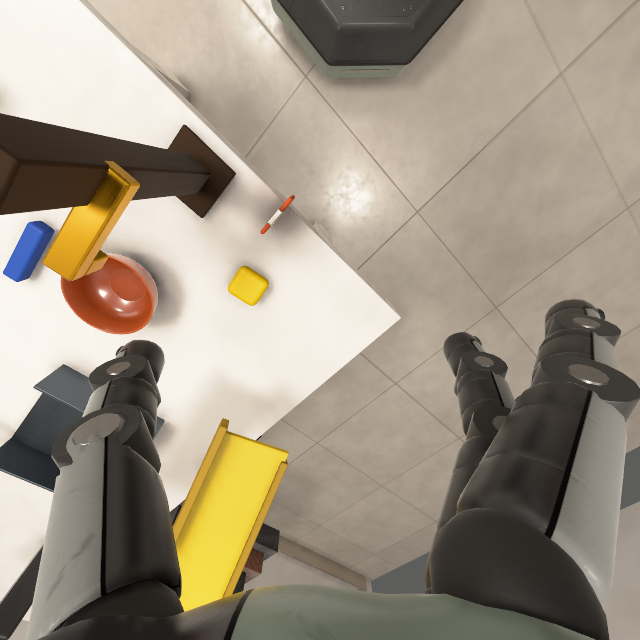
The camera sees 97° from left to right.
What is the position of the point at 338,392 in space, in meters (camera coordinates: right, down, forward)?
(0.099, 0.386, 1.511)

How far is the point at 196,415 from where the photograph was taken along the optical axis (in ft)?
1.655

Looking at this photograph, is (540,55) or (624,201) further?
(624,201)

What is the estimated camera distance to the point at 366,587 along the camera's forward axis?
2.324m

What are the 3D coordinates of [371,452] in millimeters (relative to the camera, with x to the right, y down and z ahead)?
(313, 805, 1723)

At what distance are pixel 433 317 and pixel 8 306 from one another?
1343 millimetres

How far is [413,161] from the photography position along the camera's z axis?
1042 mm

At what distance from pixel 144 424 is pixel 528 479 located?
94 millimetres

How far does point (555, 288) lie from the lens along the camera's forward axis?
4.196 feet

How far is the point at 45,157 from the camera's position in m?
0.128

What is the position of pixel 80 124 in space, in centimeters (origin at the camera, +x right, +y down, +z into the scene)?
(-26.5, -21.6, 31.3)

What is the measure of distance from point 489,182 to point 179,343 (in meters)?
1.212

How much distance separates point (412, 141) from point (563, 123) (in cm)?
53.2

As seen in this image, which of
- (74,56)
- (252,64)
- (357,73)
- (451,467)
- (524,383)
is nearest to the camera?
(74,56)

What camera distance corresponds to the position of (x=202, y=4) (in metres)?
0.846

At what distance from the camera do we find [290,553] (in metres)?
2.048

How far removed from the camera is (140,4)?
843 millimetres

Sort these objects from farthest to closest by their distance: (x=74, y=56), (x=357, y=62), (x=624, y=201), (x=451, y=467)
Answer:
(x=451, y=467), (x=624, y=201), (x=357, y=62), (x=74, y=56)

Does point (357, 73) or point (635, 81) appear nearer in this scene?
point (357, 73)

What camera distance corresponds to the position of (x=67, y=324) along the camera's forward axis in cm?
42.0

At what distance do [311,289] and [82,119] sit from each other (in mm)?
319

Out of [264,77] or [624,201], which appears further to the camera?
[624,201]

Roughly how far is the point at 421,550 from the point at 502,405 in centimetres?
288.9
